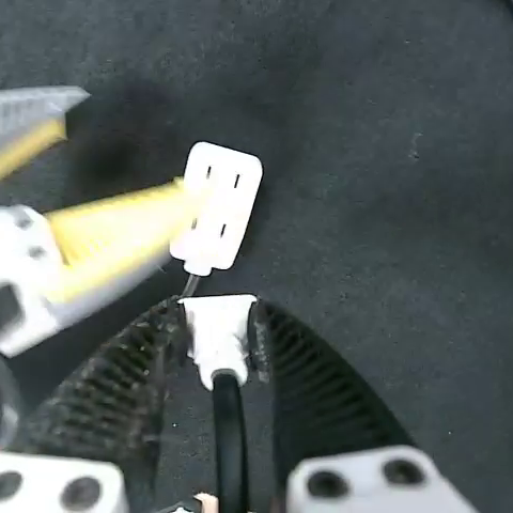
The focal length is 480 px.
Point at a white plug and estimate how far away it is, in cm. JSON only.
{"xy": [220, 332], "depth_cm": 13.3}
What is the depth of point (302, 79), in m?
0.200
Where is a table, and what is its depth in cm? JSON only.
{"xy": [424, 214], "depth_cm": 21.8}
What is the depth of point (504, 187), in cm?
21.3
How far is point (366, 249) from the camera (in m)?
0.225
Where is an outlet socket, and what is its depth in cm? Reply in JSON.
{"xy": [220, 202], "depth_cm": 19.9}
